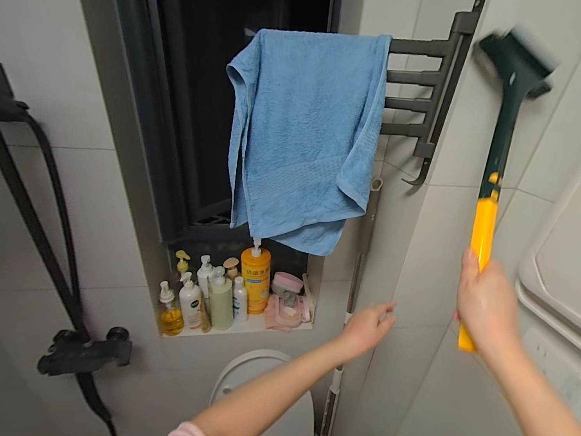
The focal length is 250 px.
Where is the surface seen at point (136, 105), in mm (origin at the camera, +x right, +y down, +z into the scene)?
(-398, -292, 653)

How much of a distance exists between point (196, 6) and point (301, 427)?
156.6 cm

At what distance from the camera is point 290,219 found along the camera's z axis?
470 mm

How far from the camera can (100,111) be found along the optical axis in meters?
0.521

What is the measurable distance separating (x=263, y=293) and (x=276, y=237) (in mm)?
492

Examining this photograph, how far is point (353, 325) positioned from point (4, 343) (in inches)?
38.73

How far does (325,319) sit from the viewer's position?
0.869m

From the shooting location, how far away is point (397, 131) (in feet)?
1.491

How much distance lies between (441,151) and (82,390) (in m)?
1.221

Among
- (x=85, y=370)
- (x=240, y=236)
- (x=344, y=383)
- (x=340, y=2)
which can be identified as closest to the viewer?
(x=340, y=2)

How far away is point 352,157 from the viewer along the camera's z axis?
0.423 metres

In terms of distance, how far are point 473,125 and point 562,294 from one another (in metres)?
0.306

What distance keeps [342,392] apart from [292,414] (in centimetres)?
28.0

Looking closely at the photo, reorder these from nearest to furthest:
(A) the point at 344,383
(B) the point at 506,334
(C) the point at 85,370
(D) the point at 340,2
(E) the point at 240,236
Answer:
(B) the point at 506,334
(D) the point at 340,2
(C) the point at 85,370
(A) the point at 344,383
(E) the point at 240,236

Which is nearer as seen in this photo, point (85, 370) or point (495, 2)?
point (495, 2)

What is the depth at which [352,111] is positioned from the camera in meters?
0.430

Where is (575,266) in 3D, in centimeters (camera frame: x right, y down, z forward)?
(43.5, 7.4, 38.4)

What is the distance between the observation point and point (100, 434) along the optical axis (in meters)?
0.871

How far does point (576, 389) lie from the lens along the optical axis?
1.306 feet

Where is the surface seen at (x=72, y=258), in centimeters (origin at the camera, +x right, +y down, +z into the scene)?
(-58.1, 10.8, 67.3)

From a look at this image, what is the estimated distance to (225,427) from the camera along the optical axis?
1.044 feet

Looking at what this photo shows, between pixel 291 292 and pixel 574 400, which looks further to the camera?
pixel 291 292

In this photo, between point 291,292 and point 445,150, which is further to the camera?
point 291,292
